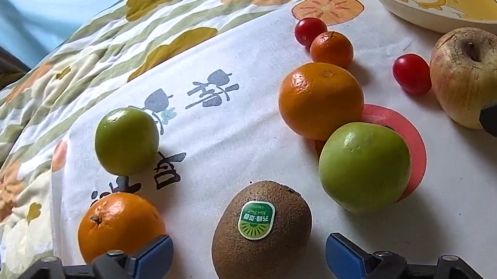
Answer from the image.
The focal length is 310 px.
Length of the straight line joining the white printed cloth at (459, 213) and the kiwi at (262, 235)?
(A) 191 mm (B) 52 mm (C) 80 mm (D) 123 mm
Answer:
D
Does the kiwi at (262, 235) measure less than 80 mm from side to side?
(A) No (B) Yes
Answer:
B
Which is further into the scene, the larger orange at (321, 98) or the green apple at (363, 167)?
(A) the larger orange (B) the green apple
Answer:
A
camera to the kiwi at (262, 235) distance pls
(A) 308 mm (B) 71 mm (C) 34 mm (D) 148 mm
Answer:
D
